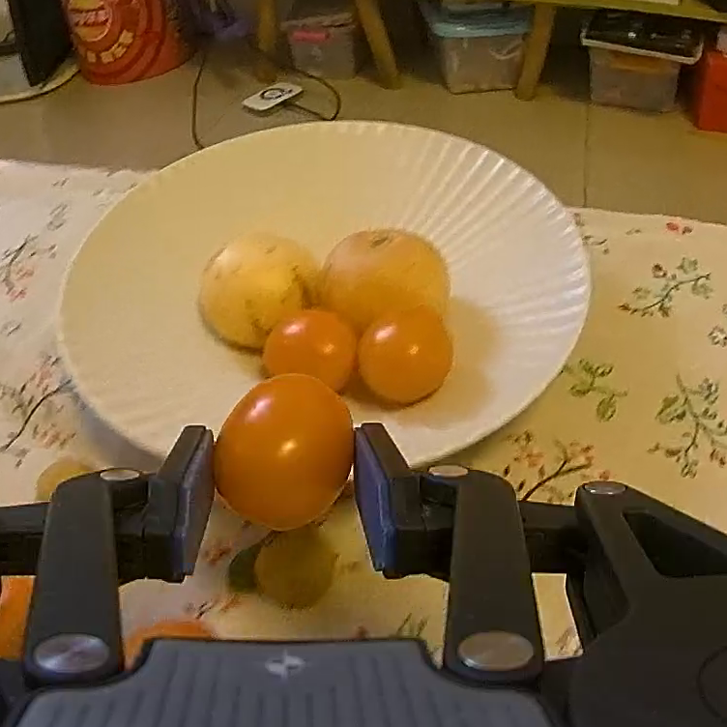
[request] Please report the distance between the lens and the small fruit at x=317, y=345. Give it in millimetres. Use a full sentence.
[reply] Along the camera's viewing axis, the small fruit at x=317, y=345 is 257 mm out.
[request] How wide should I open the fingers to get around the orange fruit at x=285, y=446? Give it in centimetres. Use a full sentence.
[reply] The physical width of the orange fruit at x=285, y=446 comes out to 2.7 cm.
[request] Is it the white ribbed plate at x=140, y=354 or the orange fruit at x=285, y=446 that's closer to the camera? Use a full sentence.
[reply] Between the white ribbed plate at x=140, y=354 and the orange fruit at x=285, y=446, the lens is nearest to the orange fruit.
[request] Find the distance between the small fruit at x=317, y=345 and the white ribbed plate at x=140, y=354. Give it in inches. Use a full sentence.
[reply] The real-world distance between the small fruit at x=317, y=345 and the white ribbed plate at x=140, y=354 is approximately 2.8 in.
